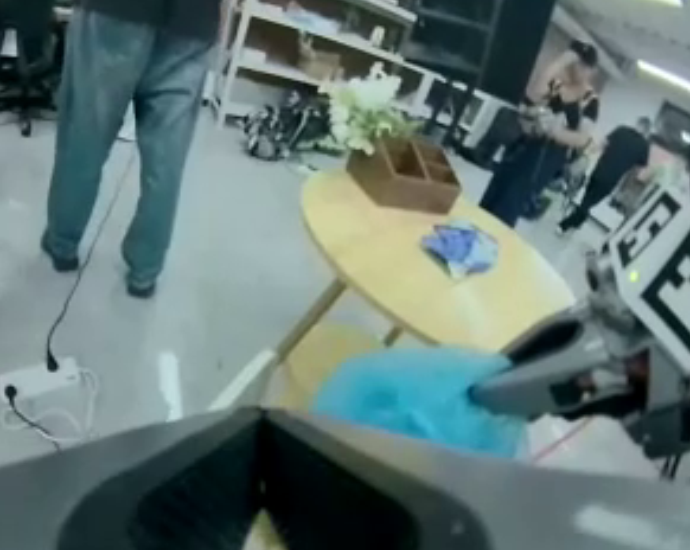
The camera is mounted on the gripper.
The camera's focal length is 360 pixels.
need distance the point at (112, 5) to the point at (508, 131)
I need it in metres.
3.703 metres
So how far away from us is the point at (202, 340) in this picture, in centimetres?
113.0 centimetres
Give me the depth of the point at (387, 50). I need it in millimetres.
3186 millimetres
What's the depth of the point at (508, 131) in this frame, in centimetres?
343.4 centimetres
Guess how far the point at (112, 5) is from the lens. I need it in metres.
0.555 metres
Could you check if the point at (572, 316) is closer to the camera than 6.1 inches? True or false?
false
